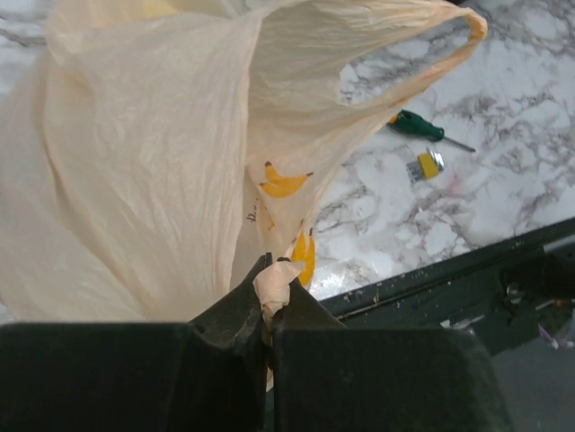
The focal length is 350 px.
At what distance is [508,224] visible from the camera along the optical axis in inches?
20.72

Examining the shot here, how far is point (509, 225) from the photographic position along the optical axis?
52.8 centimetres

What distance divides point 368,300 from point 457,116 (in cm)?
29.6

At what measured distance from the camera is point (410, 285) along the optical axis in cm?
45.0

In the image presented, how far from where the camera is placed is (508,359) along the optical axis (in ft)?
1.647

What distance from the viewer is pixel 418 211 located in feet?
1.515

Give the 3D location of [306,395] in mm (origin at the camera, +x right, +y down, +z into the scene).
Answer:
(1, 15, 29)

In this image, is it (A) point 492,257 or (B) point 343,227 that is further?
(A) point 492,257

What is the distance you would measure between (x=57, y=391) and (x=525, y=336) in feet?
2.076

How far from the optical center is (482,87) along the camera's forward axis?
20.81 inches

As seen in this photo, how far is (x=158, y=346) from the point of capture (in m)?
0.033

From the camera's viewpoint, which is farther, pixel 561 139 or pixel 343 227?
pixel 561 139

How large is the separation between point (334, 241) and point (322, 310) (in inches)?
12.76

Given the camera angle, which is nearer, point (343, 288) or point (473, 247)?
point (343, 288)

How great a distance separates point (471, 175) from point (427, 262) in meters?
0.151

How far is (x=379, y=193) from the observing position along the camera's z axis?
441 mm

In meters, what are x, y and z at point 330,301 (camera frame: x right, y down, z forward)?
(0.046, 0.094, 0.405)
